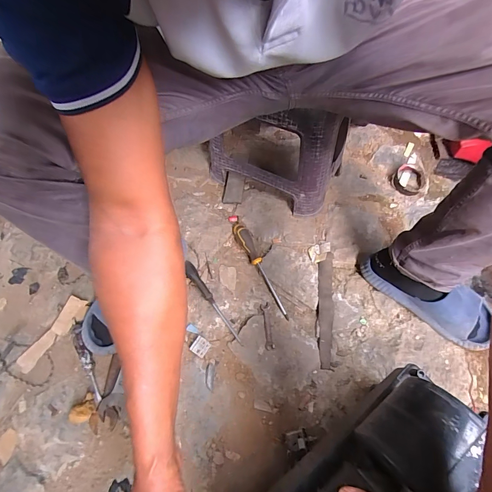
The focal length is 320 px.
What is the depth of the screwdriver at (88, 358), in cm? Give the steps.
Opposite edges: (74, 324), (101, 401)
Actual size across the line of sight ~ 16.8 cm
Size in pixels = sqrt((101 - 74)**2 + (401 - 324)**2) = 82 px
Distance = focal length * actual size / size in pixels = 320 * 16.8 / 82 = 65.6 cm
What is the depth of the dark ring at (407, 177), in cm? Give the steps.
Opposite edges: (393, 174), (419, 192)
Actual size across the line of sight ~ 8.8 cm
Size in pixels = sqrt((419 - 393)**2 + (192 - 174)**2) = 32 px
Distance = focal length * actual size / size in pixels = 320 * 8.8 / 32 = 88.0 cm
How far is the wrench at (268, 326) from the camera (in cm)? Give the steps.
Opposite edges: (265, 302), (272, 350)
Actual size across the line of sight ~ 10.4 cm
Size in pixels = sqrt((272 - 265)**2 + (350 - 302)**2) = 49 px
Distance = focal length * actual size / size in pixels = 320 * 10.4 / 49 = 67.9 cm
